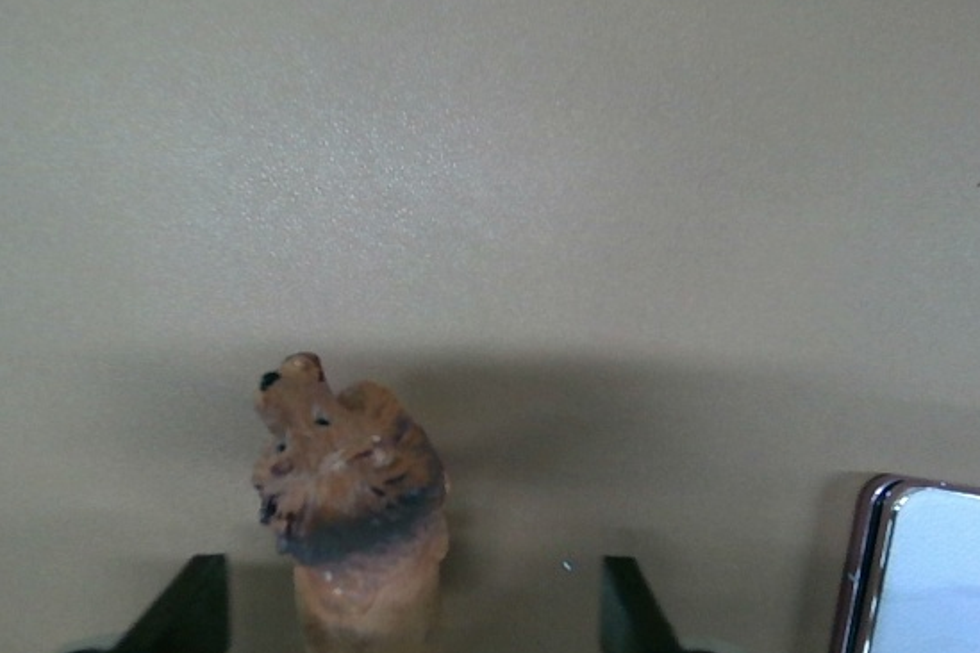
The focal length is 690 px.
(1) With a barrier placed midway between the lion statue @ [354, 552] and the phone @ [934, 611], which side of it in the image, right or left, would the arm reach to grab the phone @ [934, 611]?
Solution: right
(2) If this photo were cropped to just its left half, would most of the phone @ [934, 611] survive the crop?
Solution: no
(3) If a radar at the camera scanned the scene, which of the phone @ [934, 611] or the lion statue @ [354, 552] would give the shorter echo delay?
Solution: the lion statue
